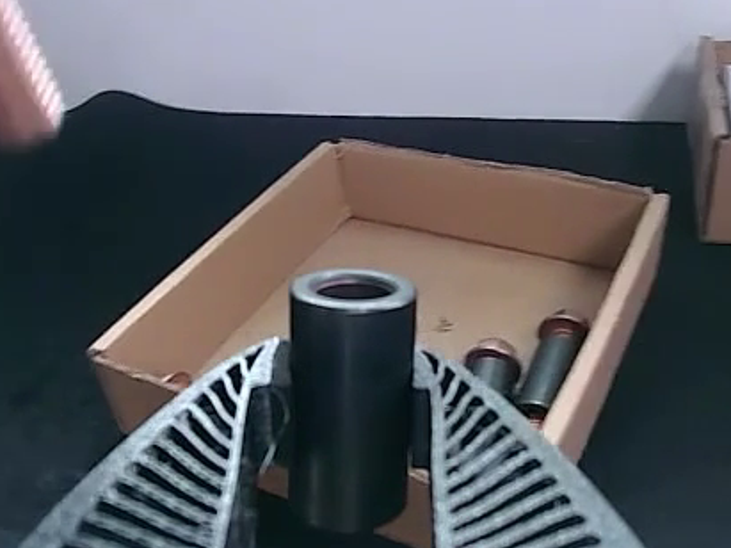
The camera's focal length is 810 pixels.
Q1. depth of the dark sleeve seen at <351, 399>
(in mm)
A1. The dark sleeve seen at <351, 399> sits about 123 millimetres away.

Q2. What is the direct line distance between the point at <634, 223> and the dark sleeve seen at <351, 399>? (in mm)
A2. That's roughly 225 millimetres.

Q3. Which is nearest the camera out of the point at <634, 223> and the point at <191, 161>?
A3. Pretty sure it's the point at <634, 223>.

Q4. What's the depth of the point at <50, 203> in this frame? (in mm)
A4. Somewhere near 440 millimetres.

